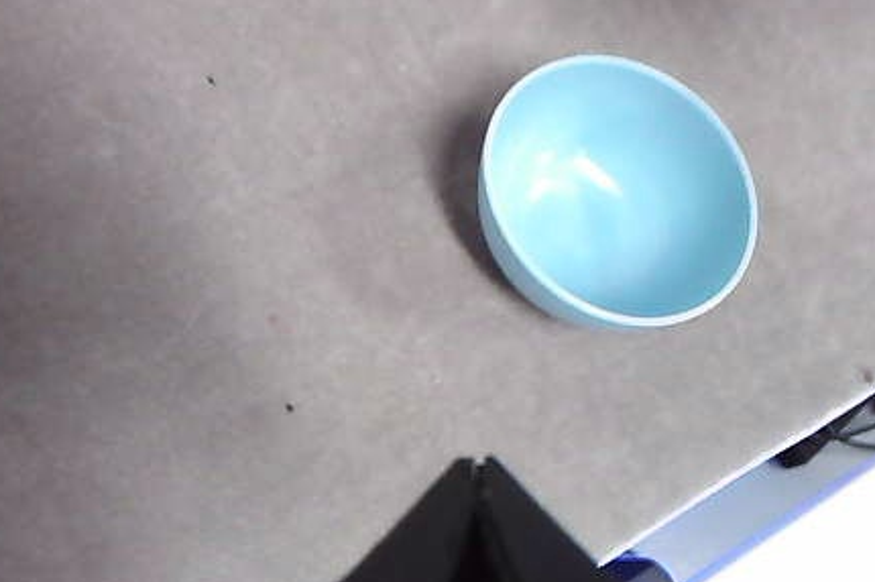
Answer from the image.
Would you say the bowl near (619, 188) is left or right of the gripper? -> Right.
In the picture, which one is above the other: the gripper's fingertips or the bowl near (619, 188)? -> The bowl near (619, 188).
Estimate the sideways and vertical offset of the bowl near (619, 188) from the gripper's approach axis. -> Right 2.6 inches, down 1.1 inches.
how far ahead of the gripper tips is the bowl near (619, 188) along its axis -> ~12.3 inches.
